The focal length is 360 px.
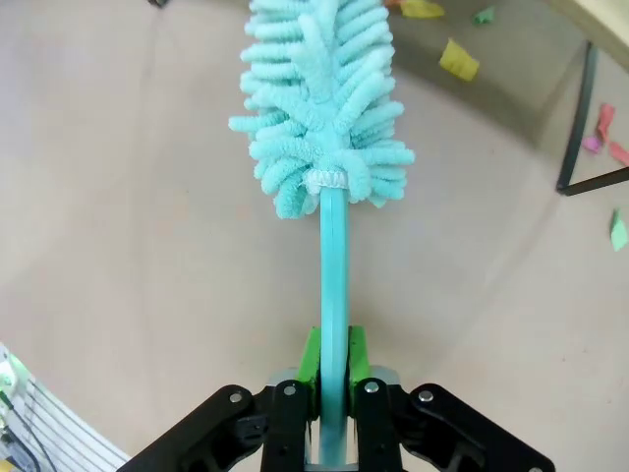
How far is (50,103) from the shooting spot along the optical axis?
0.990ft

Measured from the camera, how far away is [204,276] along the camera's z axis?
266 mm

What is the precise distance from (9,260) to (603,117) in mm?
606

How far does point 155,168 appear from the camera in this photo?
0.275 meters

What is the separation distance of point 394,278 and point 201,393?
177 millimetres

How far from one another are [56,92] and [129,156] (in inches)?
5.96

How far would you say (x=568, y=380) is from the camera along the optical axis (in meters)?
0.214

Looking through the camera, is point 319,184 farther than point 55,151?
No

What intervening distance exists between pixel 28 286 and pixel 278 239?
0.947 feet

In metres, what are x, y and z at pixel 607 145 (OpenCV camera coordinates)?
(0.242, -0.081, 0.205)

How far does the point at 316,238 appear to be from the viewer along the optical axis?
25.0cm

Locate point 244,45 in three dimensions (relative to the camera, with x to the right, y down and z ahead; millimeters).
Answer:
(-51, -164, 260)

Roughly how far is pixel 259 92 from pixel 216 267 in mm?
165

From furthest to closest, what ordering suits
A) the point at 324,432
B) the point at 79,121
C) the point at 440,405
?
the point at 79,121 > the point at 324,432 > the point at 440,405

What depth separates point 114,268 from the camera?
28.3cm

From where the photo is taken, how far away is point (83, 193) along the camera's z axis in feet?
0.953

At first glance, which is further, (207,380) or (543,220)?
(207,380)

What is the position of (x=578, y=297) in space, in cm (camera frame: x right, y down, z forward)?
(20.4, 3.8, 21.3)

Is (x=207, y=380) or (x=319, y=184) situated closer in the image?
(x=319, y=184)

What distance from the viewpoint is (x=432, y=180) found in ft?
0.771

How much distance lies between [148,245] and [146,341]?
8.2 cm

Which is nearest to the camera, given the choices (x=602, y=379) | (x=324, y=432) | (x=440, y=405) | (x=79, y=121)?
(x=440, y=405)

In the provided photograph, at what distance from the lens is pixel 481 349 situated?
0.229 m
